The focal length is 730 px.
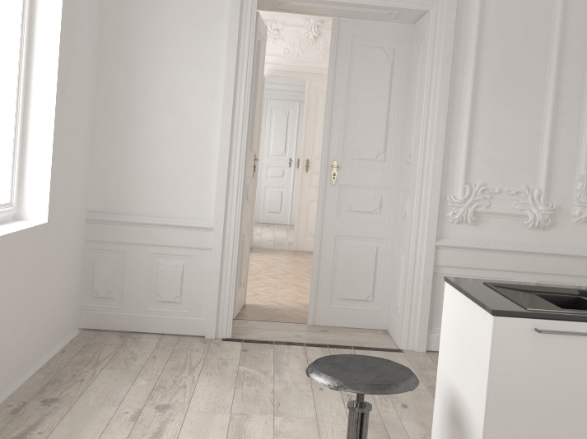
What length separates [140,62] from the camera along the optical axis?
5004 millimetres

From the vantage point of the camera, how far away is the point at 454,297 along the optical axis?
270cm

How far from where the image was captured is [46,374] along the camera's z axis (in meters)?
4.11

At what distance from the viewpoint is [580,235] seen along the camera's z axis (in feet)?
17.0

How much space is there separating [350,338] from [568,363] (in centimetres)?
326

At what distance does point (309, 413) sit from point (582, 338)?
6.05 ft

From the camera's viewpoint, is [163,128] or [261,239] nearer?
[163,128]

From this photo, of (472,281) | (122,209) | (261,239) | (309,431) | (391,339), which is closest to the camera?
(472,281)

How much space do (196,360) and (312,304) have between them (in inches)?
55.0

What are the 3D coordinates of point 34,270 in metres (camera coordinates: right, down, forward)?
(-1.41, 0.28, 4.03)

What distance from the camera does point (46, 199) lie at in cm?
418

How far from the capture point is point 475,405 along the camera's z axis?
92.3 inches

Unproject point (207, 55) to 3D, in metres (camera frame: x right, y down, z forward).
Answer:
(-0.59, -1.13, 5.01)

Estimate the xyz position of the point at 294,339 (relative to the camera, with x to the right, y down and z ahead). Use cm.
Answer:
(1, 86, 529)

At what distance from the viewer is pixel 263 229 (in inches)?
510

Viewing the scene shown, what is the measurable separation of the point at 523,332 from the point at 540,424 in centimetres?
30

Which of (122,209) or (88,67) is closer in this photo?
(88,67)

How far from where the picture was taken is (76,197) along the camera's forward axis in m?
4.77

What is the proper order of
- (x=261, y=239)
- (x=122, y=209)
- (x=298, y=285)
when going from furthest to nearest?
1. (x=261, y=239)
2. (x=298, y=285)
3. (x=122, y=209)

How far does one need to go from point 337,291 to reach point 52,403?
261 centimetres

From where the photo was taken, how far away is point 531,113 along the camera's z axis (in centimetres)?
511

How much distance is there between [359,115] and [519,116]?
1213mm
